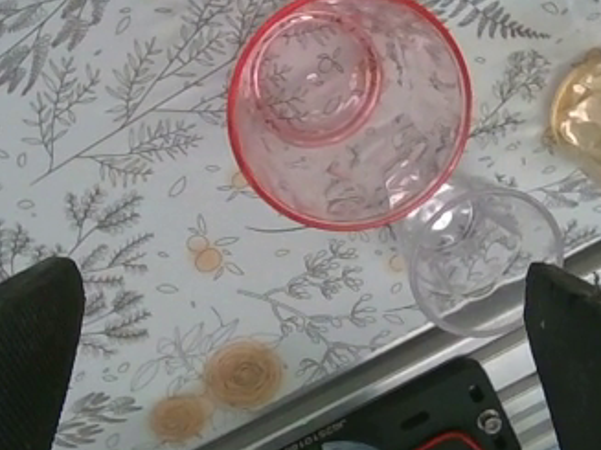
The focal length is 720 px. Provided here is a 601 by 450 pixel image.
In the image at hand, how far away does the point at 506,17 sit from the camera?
32.8 cm

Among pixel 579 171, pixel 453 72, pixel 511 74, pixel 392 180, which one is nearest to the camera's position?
pixel 453 72

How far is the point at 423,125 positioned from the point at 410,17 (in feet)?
0.168

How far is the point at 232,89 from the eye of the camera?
233 millimetres

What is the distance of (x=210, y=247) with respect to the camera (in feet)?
1.133

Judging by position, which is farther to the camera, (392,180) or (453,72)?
(392,180)

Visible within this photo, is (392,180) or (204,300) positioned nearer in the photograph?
(392,180)

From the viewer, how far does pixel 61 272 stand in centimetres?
13.7

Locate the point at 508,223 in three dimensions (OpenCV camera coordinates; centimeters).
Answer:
(10.4, -0.1, 36.2)

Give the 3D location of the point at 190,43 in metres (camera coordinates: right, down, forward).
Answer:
(-0.048, -0.080, 0.312)

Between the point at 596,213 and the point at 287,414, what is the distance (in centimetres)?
19.0

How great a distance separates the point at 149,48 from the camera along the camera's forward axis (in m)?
0.311

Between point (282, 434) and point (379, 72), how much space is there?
195mm

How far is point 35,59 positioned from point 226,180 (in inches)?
3.91

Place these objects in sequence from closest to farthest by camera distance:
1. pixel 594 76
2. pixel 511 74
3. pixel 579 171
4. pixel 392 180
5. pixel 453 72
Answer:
pixel 453 72 → pixel 392 180 → pixel 594 76 → pixel 511 74 → pixel 579 171

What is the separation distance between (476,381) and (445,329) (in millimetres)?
31

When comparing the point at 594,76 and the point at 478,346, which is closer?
the point at 594,76

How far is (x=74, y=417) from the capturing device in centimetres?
36.6

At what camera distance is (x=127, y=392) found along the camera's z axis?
36.5cm

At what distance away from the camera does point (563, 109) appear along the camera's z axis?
1.096 ft

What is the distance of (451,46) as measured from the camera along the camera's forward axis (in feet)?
0.782

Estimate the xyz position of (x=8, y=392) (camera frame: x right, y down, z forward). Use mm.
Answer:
(-46, 26, 114)
